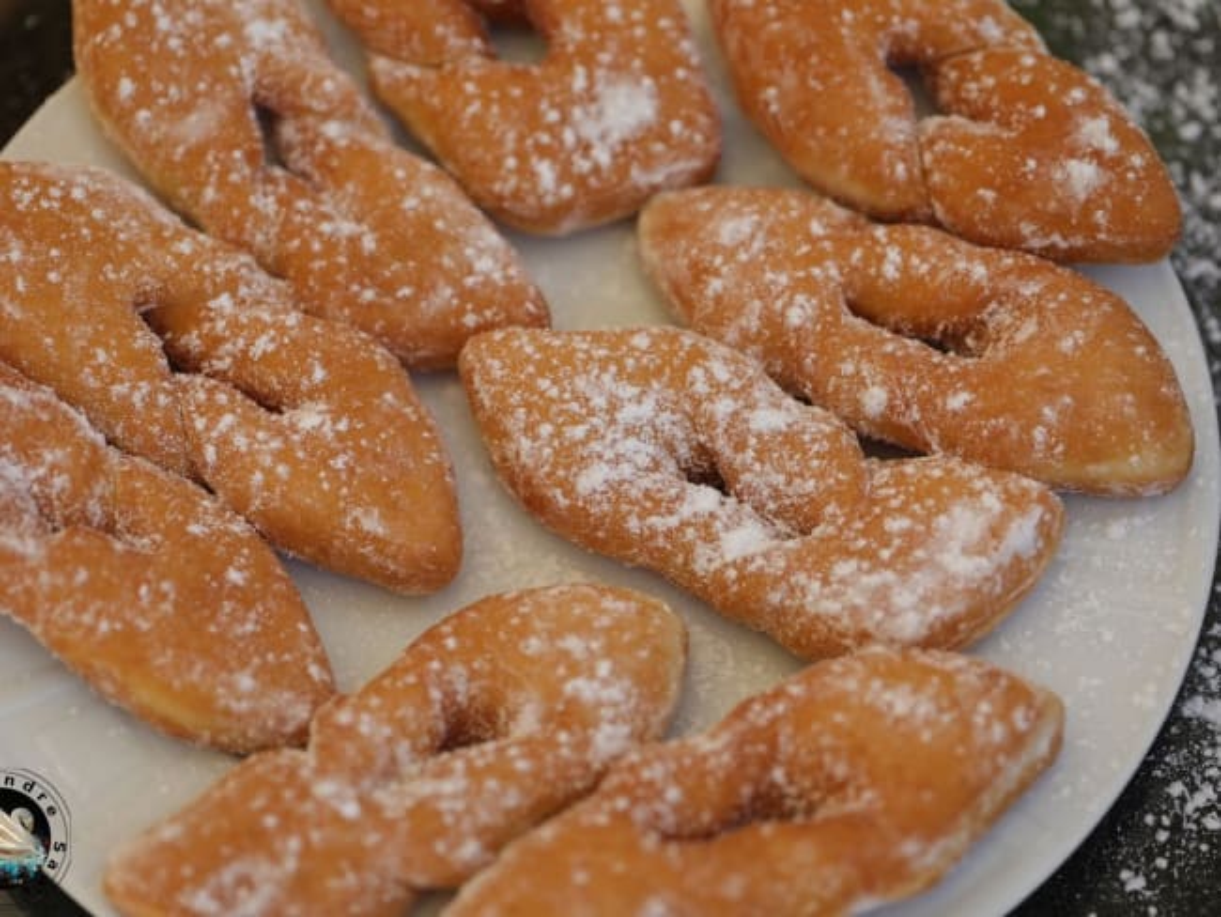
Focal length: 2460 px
Can you tell how far the twisted dough pastry at pixel <752, 493> is from the camera?
roughly 0.407 m
How long is the twisted dough pastry at pixel <752, 493> in reality?
roughly 0.100 m
